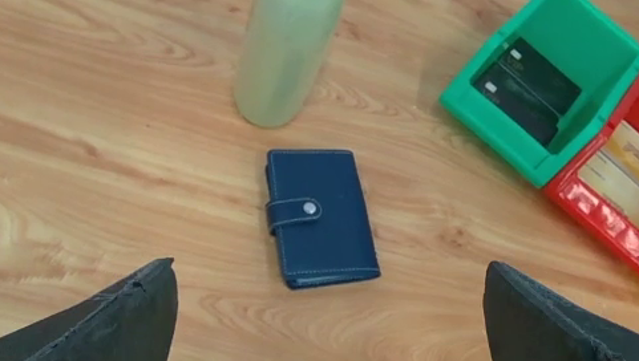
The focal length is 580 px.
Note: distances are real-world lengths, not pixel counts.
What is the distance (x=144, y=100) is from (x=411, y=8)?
0.960ft

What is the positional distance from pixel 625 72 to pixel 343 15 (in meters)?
0.269

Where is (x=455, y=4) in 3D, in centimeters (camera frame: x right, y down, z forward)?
(14.5, -18.9, 61.9)

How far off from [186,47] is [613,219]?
0.393m

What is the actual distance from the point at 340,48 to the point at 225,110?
0.444ft

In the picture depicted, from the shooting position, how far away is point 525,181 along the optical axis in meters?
0.531

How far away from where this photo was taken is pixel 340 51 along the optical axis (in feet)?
1.778

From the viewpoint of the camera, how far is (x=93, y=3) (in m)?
0.489

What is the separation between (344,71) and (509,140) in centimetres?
16.0

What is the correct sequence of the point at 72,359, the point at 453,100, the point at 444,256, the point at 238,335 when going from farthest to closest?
the point at 453,100
the point at 444,256
the point at 238,335
the point at 72,359

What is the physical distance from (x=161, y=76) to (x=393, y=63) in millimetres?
217

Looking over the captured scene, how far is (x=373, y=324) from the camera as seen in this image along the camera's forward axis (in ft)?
1.390

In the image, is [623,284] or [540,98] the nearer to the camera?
[623,284]

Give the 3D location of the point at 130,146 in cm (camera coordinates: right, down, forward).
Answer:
(-14.2, -2.5, 43.8)

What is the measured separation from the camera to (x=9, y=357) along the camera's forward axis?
0.271ft

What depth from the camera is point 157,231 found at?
1.353 feet

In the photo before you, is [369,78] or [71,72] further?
[369,78]

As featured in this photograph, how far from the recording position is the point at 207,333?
0.389 m

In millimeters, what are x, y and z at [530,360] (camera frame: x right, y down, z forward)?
(42, 36, 111)

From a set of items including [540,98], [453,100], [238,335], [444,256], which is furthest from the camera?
[540,98]

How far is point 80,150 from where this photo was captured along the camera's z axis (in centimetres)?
42.6

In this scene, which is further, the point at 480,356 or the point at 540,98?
the point at 540,98

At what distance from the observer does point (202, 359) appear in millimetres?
380
